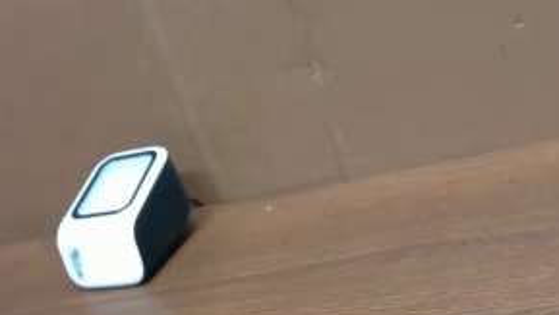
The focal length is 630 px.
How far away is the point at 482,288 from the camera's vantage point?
1.319 feet

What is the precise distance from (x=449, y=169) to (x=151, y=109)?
0.316 m

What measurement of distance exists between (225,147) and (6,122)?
0.262m

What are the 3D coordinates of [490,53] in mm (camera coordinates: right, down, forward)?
(192, -95, 561)

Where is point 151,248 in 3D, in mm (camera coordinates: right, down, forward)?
(-114, 84, 589)

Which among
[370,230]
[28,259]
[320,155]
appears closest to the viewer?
[370,230]

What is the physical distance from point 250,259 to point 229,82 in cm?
19.0

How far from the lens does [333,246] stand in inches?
20.80

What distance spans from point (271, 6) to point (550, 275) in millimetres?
355

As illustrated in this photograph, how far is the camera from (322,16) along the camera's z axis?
0.594 m

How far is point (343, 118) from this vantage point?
62.9cm

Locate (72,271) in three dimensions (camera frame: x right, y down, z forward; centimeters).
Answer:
(-18.9, 10.7, 60.3)

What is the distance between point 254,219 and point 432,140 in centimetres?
19.4

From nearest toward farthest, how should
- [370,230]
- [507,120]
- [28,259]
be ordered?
1. [370,230]
2. [507,120]
3. [28,259]

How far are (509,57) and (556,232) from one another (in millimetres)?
192

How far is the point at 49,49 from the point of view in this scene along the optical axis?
27.43 inches

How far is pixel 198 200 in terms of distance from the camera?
28.38 inches

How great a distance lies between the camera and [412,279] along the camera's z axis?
1.446ft

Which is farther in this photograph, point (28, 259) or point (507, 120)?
point (28, 259)

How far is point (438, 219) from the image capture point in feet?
1.675

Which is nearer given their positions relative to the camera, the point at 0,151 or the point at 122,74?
the point at 122,74

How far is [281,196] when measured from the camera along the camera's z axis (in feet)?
2.190
